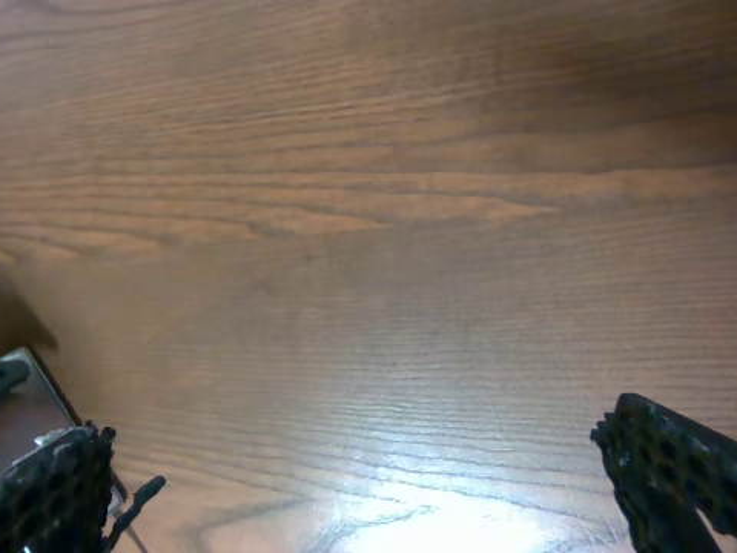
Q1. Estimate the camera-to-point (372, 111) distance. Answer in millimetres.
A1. 339 millimetres

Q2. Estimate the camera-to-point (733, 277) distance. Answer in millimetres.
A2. 276 millimetres

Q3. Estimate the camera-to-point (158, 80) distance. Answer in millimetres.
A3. 391 millimetres

